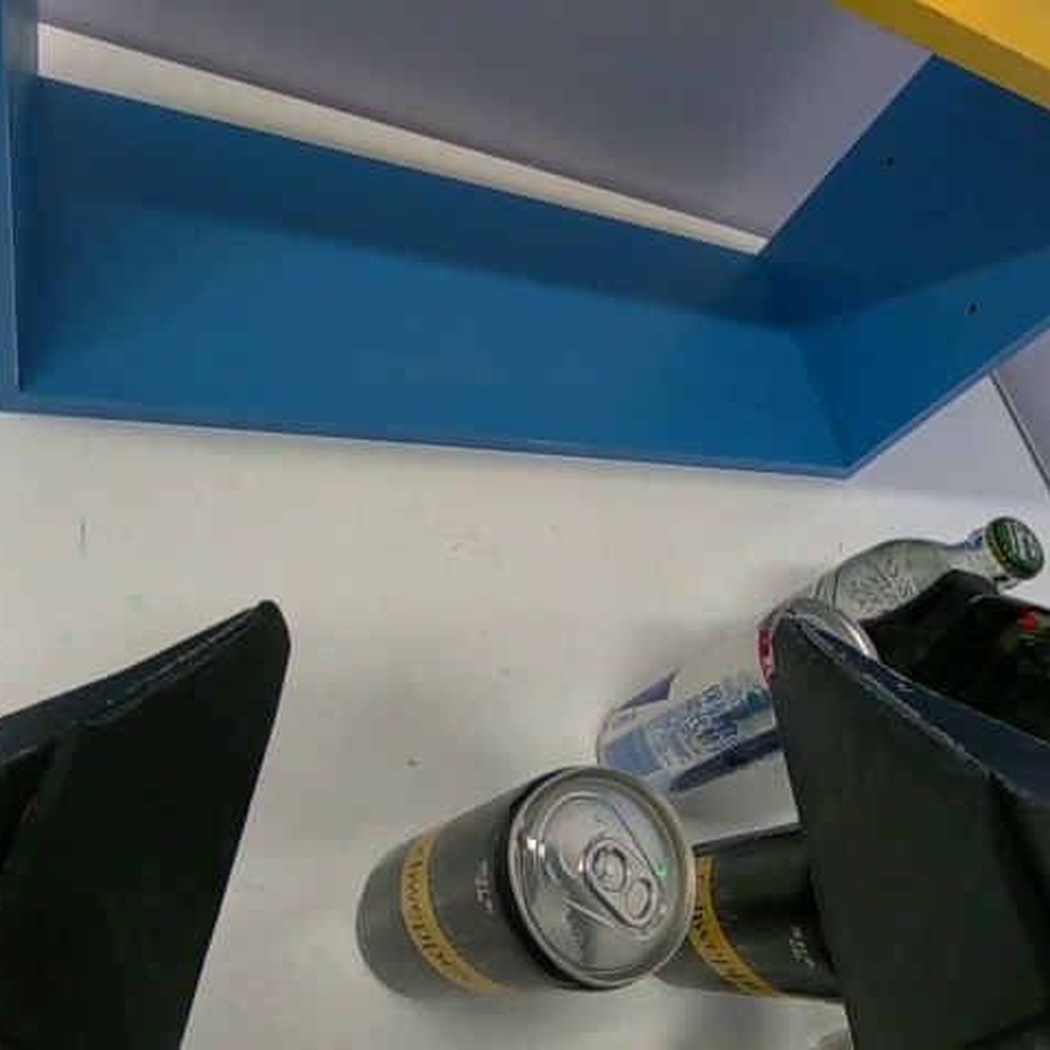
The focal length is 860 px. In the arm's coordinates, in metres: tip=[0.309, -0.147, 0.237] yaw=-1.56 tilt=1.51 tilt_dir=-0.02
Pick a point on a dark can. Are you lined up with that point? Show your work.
Dark can: pixel (558, 884)
Spot straight below the gripper: (257, 888)
Offset right in the picture ≈ 0.049 m
Offset up in the picture ≈ -0.021 m
Picture right, in the arm's axes = (cos(yaw), sin(yaw)) = (cos(-1.56), sin(-1.56)) = (0.011, -1.000)
Picture up, in the arm's axes = (-sin(yaw), cos(yaw)) = (1.000, 0.011)
Move = offset right · picture right + offset up · picture up = 0.049 · (0.011, -1.000) + (-0.021) · (1.000, 0.011) = (-0.020, -0.049) m
Target = tip + move = (0.309, -0.147) + (-0.020, -0.049) = (0.289, -0.196) m
Length of the move = √((-0.020)² + (-0.049)²) = 0.053 m
Lined up (within 0.02 m)? 0.053 ≥ 0.02, so no
